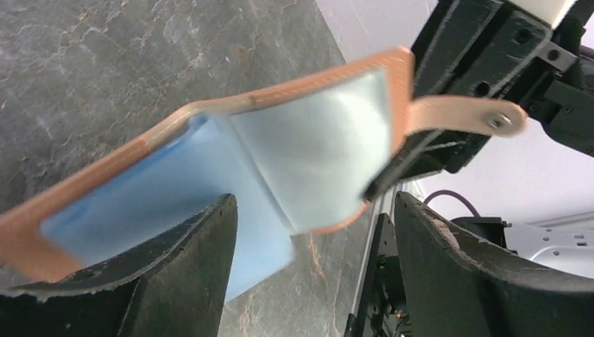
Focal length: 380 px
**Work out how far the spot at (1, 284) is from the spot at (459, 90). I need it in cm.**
23.0

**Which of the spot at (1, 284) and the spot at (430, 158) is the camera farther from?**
spot at (430, 158)

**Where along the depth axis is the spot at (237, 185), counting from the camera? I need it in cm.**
15.2

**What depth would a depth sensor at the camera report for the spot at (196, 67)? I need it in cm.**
29.2

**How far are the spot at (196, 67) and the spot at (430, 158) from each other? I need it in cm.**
18.6

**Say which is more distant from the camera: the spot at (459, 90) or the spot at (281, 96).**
spot at (459, 90)

